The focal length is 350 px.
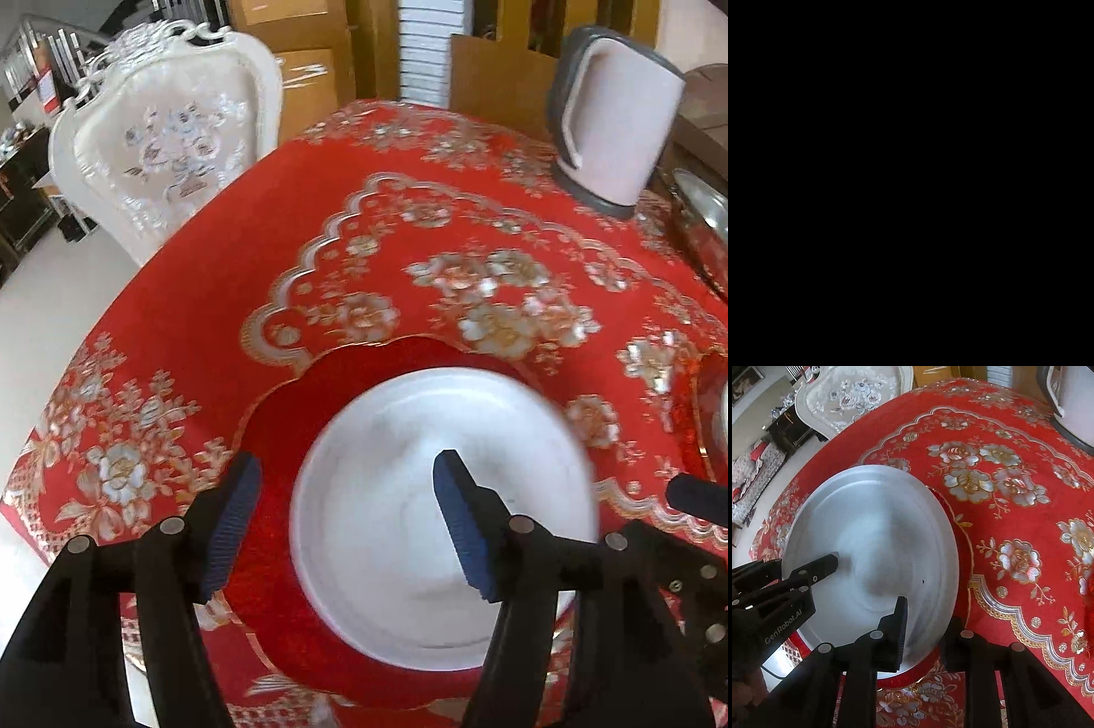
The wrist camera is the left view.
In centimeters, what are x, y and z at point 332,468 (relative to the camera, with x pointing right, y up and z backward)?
(-1.5, -4.9, -15.8)

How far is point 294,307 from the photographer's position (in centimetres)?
27.2

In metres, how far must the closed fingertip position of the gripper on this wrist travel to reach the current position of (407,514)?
0.068

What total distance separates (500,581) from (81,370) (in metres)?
0.357

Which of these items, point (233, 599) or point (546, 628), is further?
point (233, 599)

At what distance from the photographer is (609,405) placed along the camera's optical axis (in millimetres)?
221

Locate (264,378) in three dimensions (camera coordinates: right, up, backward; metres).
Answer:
(-0.072, -0.011, -0.242)

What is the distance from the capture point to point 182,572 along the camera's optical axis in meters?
0.059

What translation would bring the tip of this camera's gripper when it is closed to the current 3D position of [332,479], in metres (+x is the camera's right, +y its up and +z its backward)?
(-0.008, -0.018, -0.026)

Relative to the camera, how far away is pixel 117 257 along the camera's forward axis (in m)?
1.511

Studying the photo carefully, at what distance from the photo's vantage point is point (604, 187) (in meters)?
0.320

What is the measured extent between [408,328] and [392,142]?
328 millimetres

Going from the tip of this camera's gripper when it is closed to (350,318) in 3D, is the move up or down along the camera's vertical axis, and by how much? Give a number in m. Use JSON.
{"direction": "up", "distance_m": 0.071}

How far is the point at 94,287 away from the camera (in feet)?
4.641

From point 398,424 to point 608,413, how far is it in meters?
0.179

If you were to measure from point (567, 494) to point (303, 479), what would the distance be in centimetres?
13.5

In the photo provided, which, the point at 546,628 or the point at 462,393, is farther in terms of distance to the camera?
the point at 462,393

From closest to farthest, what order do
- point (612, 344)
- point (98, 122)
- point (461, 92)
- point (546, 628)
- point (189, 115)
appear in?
point (546, 628), point (612, 344), point (98, 122), point (189, 115), point (461, 92)

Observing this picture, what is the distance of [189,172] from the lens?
1.872ft

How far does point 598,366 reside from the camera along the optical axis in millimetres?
237

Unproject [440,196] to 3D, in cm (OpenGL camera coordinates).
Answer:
(8.7, 18.4, -34.3)

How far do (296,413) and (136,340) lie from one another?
0.194 metres

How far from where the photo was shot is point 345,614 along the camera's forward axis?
0.421 ft

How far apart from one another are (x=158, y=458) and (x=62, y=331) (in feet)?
5.860

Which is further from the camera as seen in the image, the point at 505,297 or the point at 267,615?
the point at 505,297

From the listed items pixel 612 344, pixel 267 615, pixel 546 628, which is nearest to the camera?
pixel 546 628

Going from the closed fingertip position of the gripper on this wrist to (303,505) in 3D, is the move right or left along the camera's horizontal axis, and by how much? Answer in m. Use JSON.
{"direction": "left", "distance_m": 0.020}
